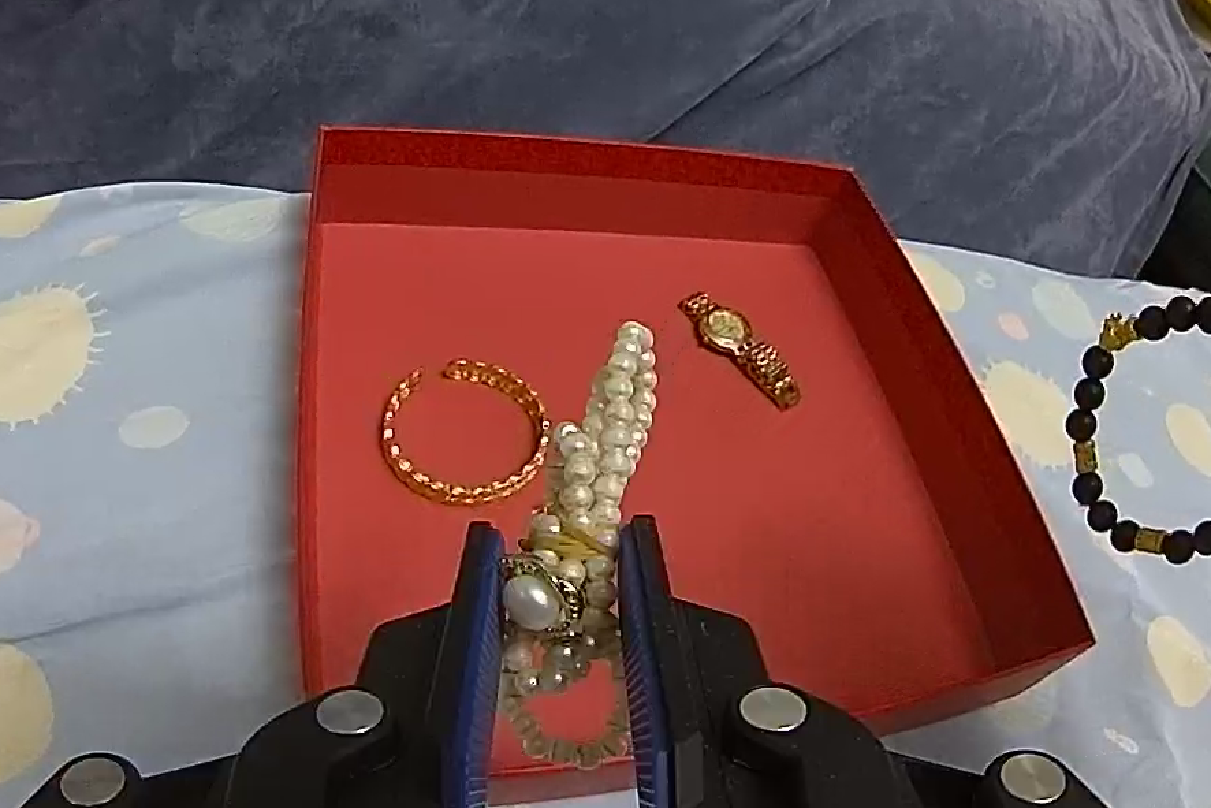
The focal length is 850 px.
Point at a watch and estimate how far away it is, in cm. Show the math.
Pixel: (719, 326)
Edge pixels: (685, 298), (800, 393)
Apparent span = sqrt((800 - 685)^2 + (393 - 298)^2) = 149 px
Actual span: about 6.2 cm
Distance from the camera = focal length * actual span / apparent span = 850 * 6.2 / 149 = 35.4 cm
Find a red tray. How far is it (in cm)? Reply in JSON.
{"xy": [872, 529], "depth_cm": 30.0}
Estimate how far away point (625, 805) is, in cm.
21.6
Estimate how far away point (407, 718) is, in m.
0.081
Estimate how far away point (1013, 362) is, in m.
0.395
